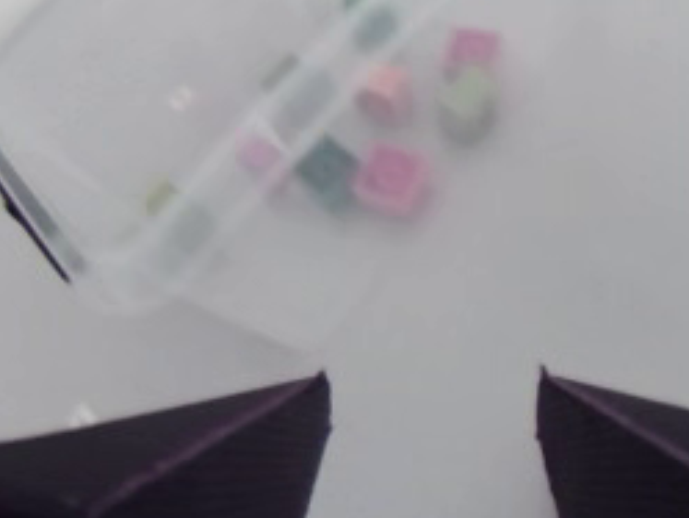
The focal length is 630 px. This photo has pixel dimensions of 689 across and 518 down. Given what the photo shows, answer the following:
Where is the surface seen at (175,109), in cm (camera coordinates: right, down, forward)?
(-12.4, -10.6, 43.6)

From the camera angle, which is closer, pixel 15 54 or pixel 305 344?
pixel 305 344

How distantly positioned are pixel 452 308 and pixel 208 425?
26.1 cm

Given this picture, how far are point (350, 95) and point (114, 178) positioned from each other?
29.0cm

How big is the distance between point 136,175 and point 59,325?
11.6 cm

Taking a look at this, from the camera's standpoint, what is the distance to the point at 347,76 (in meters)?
0.186

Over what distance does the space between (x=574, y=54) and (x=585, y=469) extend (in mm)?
345

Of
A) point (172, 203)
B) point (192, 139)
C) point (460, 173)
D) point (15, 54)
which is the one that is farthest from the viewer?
point (15, 54)

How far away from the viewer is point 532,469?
279mm

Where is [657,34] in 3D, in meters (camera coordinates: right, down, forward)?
(0.201, -0.146, 0.354)

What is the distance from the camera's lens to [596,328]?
0.296 metres

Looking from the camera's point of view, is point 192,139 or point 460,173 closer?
point 460,173

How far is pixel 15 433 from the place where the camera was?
1.208ft

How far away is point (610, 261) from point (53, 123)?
0.431 m

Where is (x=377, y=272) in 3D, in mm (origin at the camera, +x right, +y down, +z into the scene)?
(18, 8, 341)

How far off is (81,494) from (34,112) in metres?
0.527

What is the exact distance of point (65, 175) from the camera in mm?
444

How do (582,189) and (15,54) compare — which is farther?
(15,54)

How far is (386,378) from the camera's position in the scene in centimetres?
31.8

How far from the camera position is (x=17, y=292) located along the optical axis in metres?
0.412

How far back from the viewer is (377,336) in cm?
32.8

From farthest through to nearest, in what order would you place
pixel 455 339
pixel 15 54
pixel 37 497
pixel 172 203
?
pixel 15 54
pixel 455 339
pixel 172 203
pixel 37 497

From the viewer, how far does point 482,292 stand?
1.054ft
